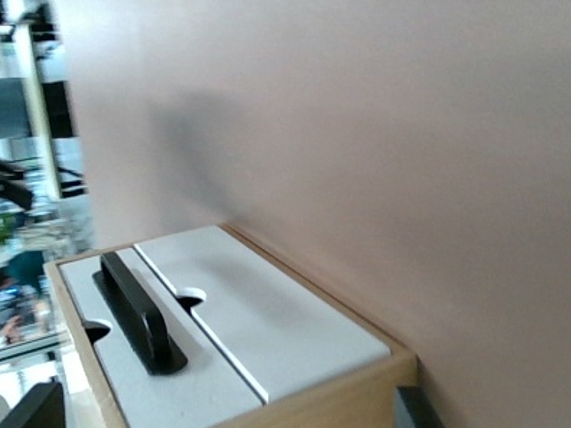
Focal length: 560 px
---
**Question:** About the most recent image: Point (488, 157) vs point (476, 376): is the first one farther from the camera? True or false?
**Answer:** False

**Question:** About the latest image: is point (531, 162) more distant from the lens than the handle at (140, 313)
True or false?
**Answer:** False

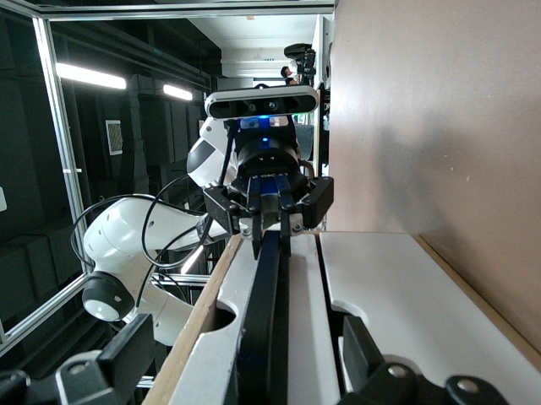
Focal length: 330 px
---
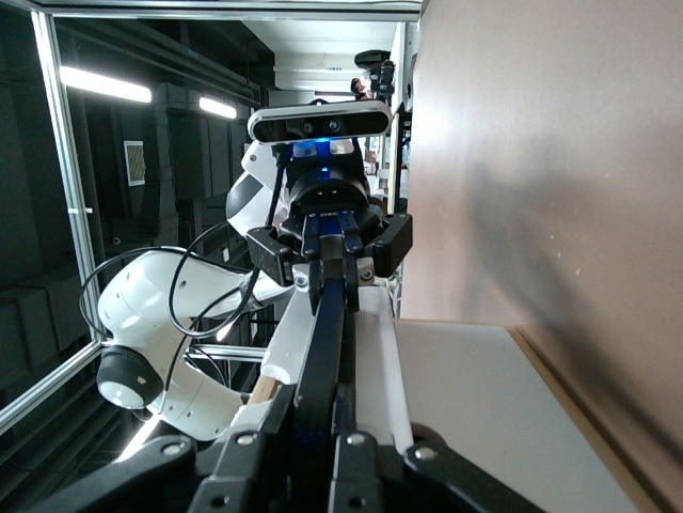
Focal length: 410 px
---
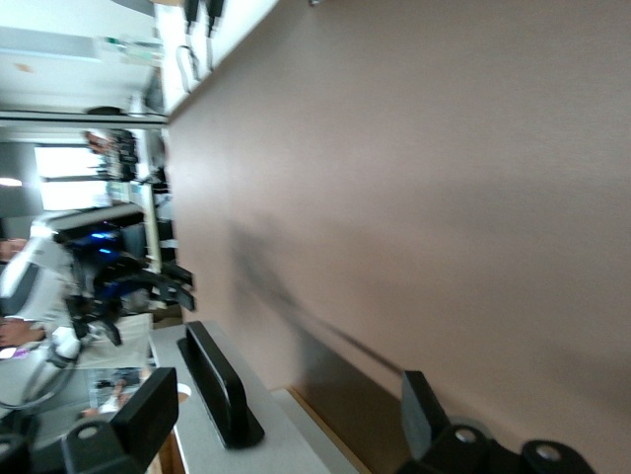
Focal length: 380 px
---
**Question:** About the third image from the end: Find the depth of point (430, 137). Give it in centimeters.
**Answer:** Point (430, 137) sits about 33.8 cm away.

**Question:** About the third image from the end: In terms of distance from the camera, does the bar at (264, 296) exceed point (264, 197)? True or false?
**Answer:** False

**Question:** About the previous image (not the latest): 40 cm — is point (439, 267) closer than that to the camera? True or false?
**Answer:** False

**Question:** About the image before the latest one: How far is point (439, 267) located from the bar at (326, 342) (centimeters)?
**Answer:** Approximately 61.3 cm.

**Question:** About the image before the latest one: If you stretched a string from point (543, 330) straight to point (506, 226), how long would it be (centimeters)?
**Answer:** Best guess: 12.7 cm.

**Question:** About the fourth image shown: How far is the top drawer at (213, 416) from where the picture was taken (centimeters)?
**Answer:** It's 28.0 cm away.

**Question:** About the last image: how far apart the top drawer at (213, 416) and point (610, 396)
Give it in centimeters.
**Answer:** 24.7 cm or so.

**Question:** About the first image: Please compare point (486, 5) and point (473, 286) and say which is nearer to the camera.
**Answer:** Point (486, 5) is closest.

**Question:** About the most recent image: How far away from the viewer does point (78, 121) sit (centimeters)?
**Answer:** About 122.4 cm from the camera.

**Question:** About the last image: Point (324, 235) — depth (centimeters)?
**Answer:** It's roughly 43.2 cm from the lens.

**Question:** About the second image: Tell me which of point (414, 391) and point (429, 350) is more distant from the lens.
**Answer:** It's point (429, 350).

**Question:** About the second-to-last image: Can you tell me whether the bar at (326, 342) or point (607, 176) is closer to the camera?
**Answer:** The bar at (326, 342), by the look of it.

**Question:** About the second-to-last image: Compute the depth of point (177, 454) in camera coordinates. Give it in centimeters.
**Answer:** It's 10.8 cm away.

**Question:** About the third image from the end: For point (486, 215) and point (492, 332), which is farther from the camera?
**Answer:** Point (486, 215) is more distant.

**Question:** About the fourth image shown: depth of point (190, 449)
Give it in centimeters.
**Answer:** 25.8 cm from the camera.

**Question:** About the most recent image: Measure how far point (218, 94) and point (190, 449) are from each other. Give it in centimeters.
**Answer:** It comes to 65.0 cm.

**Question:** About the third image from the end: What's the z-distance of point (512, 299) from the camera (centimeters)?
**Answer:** Maybe 20.7 cm.

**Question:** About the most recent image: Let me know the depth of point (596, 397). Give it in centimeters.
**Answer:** Estimated at 19.7 cm.

